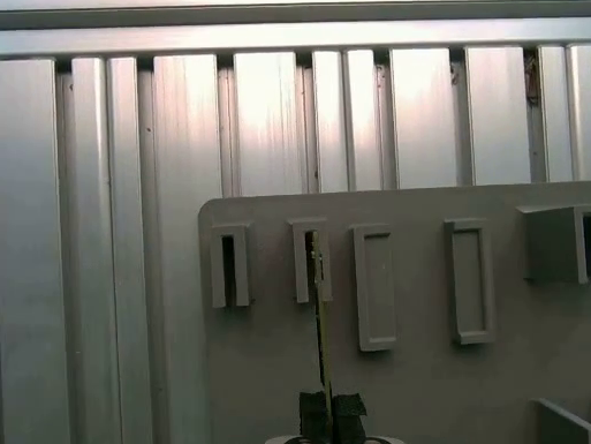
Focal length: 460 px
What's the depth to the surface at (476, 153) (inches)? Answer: 9.2 in
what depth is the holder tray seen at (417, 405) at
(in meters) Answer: 0.219 m
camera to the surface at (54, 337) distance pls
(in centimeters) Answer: 22.0 cm
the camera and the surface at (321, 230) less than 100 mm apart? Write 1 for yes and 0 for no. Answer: 0
